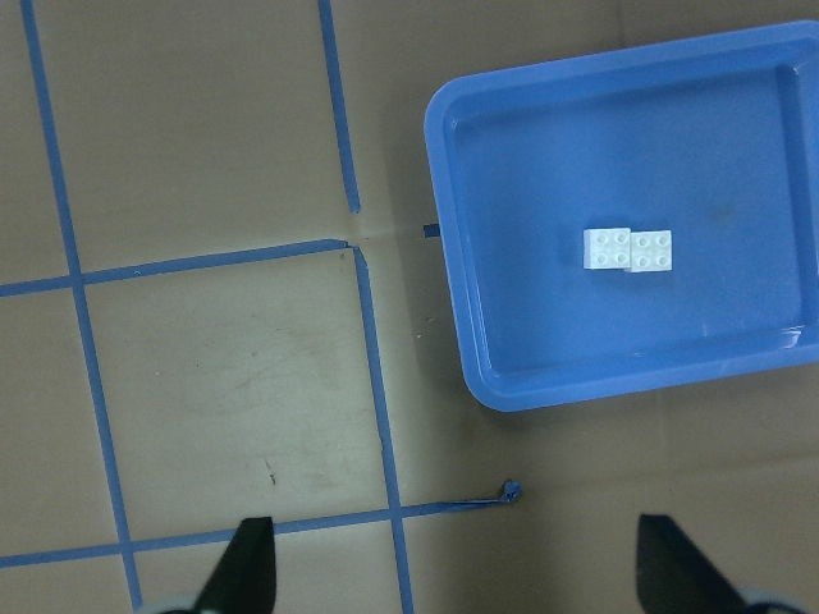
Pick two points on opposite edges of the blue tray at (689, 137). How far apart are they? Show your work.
Physical span ≈ 26.4 cm
Edges: (617, 52), (671, 384)
Apparent span = √((671 - 617)² + (384 - 52)²) = 336 px
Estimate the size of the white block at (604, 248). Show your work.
Physical span ≈ 3.5 cm
Edges: (584, 248), (628, 248)
Apparent span = 628 - 584 = 44 px
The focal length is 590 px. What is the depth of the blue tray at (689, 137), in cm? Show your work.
Distance = focal length · physical span / apparent span = 590 · 26.4 / 336 = 46.4 cm
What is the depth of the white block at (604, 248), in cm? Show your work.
Distance = focal length · physical span / apparent span = 590 · 3.5 / 44 = 46.9 cm
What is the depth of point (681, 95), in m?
0.484
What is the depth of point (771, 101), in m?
0.485
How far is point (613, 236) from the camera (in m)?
0.477
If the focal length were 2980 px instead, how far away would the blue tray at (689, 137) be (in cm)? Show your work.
Distance = focal length · physical span / apparent span = 2980 · 26.4 / 336 = 234.1 cm
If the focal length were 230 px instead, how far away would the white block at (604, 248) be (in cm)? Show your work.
Distance = focal length · physical span / apparent span = 230 · 3.5 / 44 = 18.3 cm
